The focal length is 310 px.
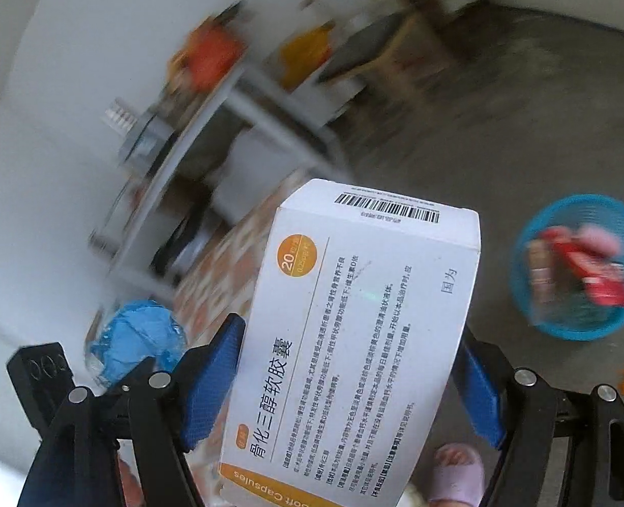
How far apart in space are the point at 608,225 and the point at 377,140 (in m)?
1.17

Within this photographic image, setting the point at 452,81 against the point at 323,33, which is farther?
the point at 323,33

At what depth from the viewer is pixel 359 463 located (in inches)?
3.57

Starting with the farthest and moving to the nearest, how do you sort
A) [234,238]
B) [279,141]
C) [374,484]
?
[279,141]
[234,238]
[374,484]

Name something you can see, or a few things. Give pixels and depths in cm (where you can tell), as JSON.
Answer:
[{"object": "pink slipper", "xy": [455, 476], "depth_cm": 47.5}, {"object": "concrete floor", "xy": [572, 130], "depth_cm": 61.9}, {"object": "white medicine box", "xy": [349, 349], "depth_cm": 9.7}, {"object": "blue mesh basket", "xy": [583, 268]}]

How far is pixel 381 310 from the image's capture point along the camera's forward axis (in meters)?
0.10

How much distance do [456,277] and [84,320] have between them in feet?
7.39

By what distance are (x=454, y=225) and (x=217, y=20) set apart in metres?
2.21

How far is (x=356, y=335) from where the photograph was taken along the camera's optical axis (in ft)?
0.32

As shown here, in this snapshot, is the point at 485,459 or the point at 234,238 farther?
the point at 234,238

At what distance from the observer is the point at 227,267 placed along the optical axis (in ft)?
2.39

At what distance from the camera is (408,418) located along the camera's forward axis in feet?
0.29

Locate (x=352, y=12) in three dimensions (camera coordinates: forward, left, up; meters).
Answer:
(1.739, -0.248, 1.711)

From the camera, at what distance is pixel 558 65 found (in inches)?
28.04

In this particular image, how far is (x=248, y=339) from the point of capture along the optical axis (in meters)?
0.11

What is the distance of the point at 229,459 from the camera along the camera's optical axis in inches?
4.17

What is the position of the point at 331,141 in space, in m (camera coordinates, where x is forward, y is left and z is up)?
(1.696, -0.103, 0.633)

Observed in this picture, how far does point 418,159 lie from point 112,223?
156.9 cm
